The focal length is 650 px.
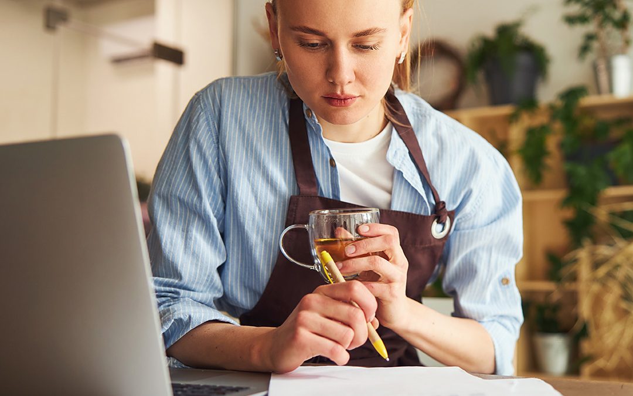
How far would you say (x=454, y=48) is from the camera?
13.4ft

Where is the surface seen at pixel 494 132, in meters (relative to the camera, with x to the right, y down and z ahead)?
(1.09, -0.40, 3.97)

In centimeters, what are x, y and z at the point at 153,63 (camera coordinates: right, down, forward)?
(-99, -82, 394)

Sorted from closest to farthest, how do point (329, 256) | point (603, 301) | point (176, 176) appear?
1. point (329, 256)
2. point (176, 176)
3. point (603, 301)

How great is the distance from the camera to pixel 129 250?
563 millimetres

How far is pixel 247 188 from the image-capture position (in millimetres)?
1196

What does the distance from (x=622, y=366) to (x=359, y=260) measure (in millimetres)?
3226

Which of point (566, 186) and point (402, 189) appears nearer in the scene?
point (402, 189)

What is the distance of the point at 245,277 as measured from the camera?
1197mm

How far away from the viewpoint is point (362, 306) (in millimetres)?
805

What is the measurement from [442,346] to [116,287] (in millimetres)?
693

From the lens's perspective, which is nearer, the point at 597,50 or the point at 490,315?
the point at 490,315

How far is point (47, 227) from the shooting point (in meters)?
0.59

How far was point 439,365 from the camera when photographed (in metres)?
1.37

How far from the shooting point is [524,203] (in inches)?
153

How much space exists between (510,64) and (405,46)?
267 cm

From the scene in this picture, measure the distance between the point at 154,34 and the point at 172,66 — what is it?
23cm

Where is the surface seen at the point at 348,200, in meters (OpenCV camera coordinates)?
(0.06, 0.00, 1.24)

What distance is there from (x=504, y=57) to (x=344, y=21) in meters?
2.94

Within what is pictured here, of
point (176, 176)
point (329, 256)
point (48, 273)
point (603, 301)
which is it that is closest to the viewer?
point (48, 273)

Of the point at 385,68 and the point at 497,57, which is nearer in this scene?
the point at 385,68

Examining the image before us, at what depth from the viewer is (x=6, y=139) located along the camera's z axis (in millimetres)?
3184

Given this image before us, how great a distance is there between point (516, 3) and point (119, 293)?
12.7 ft
